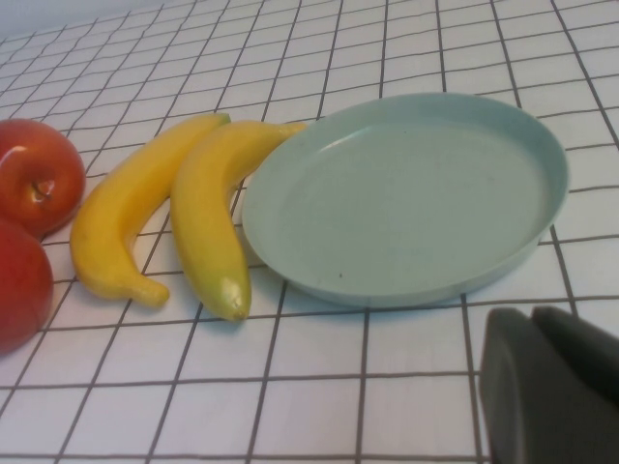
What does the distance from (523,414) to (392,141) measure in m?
0.313

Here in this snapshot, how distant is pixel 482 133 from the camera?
35.9cm

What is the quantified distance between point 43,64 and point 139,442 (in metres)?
0.570

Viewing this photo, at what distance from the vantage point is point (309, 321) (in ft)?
0.964

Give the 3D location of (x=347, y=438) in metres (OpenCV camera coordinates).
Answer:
(0.017, 0.080, 0.244)

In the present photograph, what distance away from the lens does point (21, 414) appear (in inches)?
12.11

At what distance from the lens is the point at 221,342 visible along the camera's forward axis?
29.9 cm

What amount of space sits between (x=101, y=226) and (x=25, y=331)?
7.2 centimetres

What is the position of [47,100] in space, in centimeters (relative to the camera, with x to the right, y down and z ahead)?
(-26.9, -15.0, 61.4)

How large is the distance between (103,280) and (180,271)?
0.044 m

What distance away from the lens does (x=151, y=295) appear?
315 mm

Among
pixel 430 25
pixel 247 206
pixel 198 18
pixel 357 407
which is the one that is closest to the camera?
pixel 357 407

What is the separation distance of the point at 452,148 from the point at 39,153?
0.891 feet

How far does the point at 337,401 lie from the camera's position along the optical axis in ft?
0.836

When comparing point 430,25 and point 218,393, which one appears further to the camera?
point 430,25

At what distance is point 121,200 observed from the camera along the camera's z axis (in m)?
0.366

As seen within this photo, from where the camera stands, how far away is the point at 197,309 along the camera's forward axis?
1.055 ft

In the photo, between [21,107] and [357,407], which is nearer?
[357,407]

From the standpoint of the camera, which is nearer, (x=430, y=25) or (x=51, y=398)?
(x=51, y=398)

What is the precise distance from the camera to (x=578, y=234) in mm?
291

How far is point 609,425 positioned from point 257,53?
21.27 inches

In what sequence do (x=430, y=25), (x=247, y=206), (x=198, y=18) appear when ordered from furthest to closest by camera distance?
1. (x=198, y=18)
2. (x=430, y=25)
3. (x=247, y=206)

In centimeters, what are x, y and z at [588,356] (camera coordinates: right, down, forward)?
(4.5, 1.8, 9.5)
